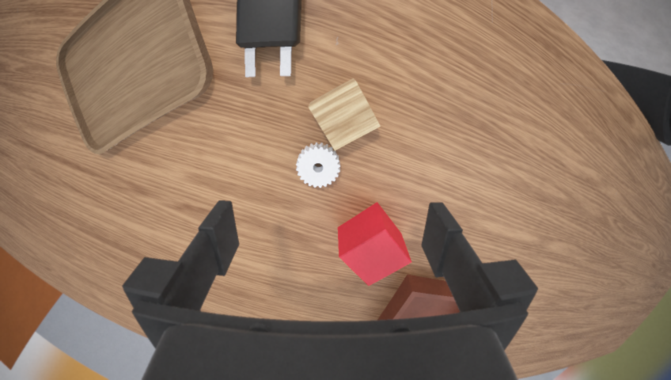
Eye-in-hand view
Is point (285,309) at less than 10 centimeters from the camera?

no

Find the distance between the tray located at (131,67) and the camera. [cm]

15.1 centimeters

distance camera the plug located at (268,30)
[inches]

5.4 inches

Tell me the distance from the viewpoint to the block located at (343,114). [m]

0.160 meters

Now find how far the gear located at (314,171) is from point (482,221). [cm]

15.1 centimeters

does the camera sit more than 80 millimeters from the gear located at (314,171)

yes

